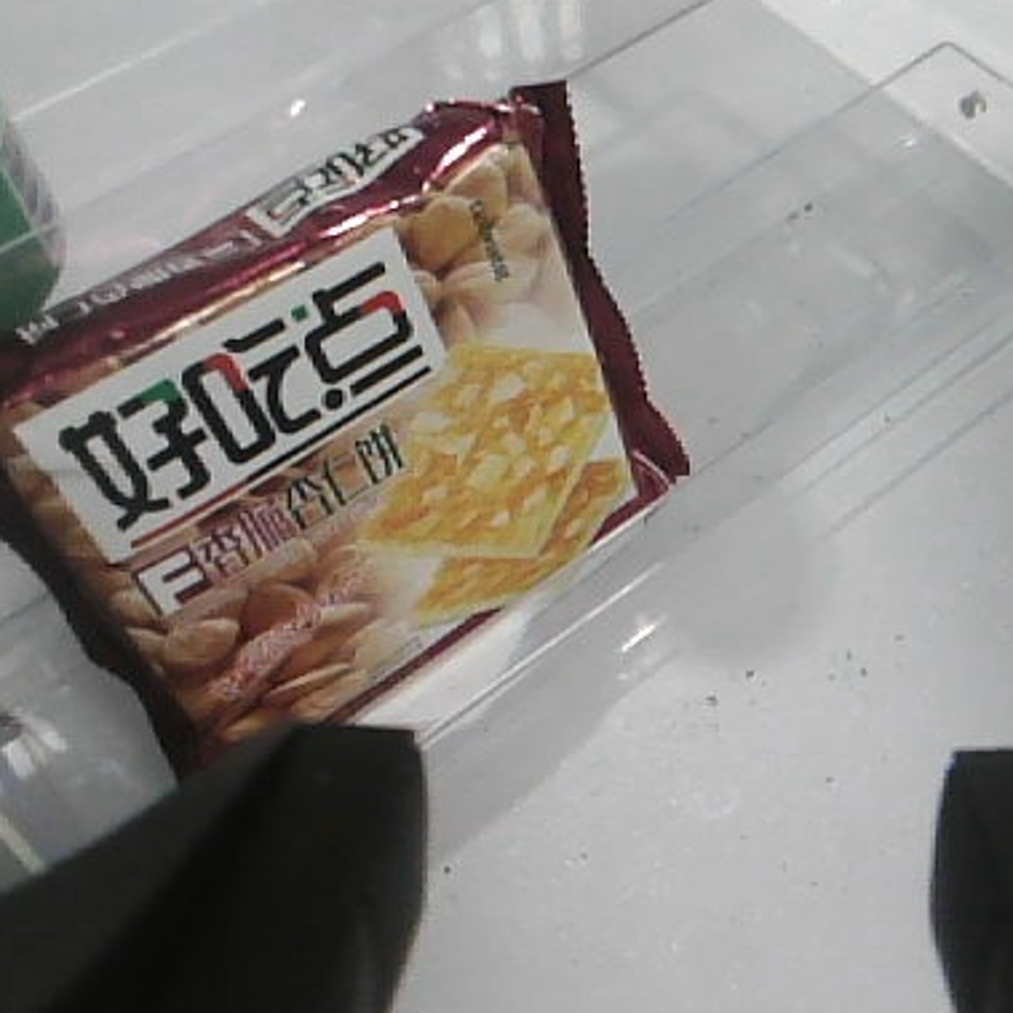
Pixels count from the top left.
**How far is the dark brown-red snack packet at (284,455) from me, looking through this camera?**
11in

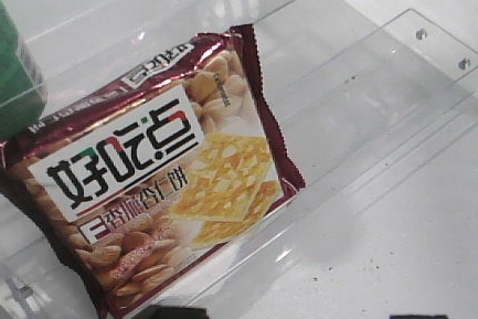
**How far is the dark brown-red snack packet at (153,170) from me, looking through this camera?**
11in

